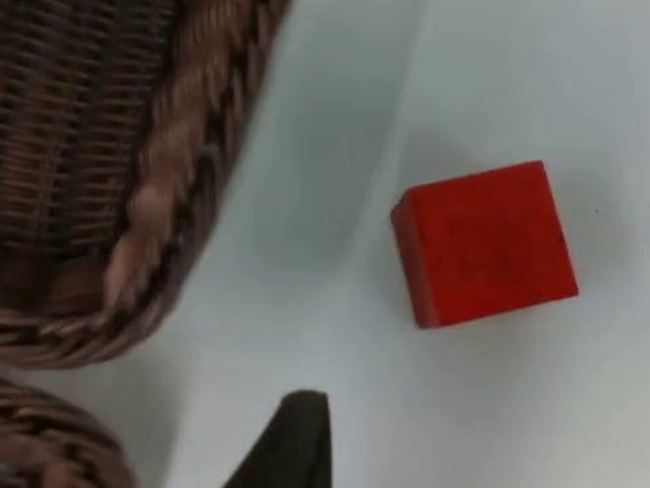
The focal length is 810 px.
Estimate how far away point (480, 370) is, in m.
0.31
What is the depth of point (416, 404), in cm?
30.9
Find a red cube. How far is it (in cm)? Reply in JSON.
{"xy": [488, 241], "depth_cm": 27.3}
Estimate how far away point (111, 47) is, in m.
0.31
